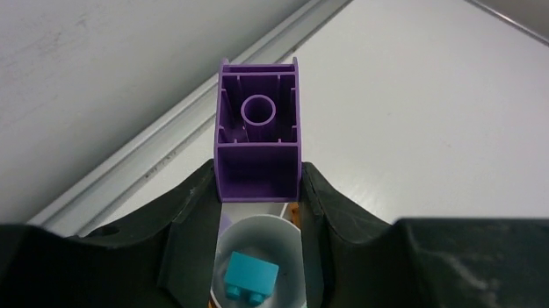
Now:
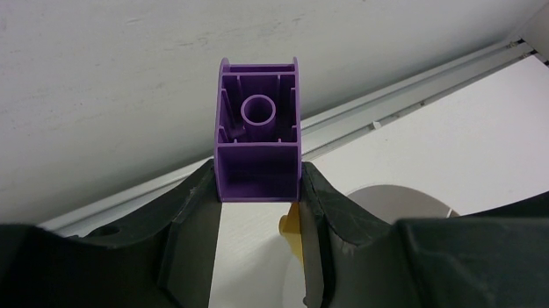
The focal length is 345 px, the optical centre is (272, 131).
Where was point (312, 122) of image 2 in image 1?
[180, 108]
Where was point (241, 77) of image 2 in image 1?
moved
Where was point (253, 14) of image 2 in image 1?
[13, 35]
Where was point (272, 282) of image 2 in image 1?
hidden
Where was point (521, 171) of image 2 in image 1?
[399, 88]
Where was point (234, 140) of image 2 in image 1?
moved
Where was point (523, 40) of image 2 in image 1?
out of view
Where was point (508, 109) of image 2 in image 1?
[379, 27]
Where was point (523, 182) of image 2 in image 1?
[402, 98]
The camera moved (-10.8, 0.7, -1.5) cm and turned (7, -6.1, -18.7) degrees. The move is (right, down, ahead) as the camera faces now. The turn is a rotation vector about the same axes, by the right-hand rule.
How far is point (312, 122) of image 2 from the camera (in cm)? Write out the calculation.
Match in image 1: (180, 108)
Lens distortion: small
With the camera's turn undone = (180, 108) rotated by (-7, 6.1, 18.7) degrees = (223, 128)
Parallax in x = 223 - 312 = -89 px
Pixels from centre = 223 - 272 = -49 px
Depth = (focal length * move right - pixels from centre * move ahead) / parallax = (345 * (-10.8) - (-49) * (-1.5)) / (-89) = (-3726 - 73.5) / (-89) = -3799.5 / (-89) = 42.7 cm
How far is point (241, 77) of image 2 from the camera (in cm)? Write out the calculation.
Match in image 1: it moved, so can't triangulate
Estimated depth ~ 13.5 cm
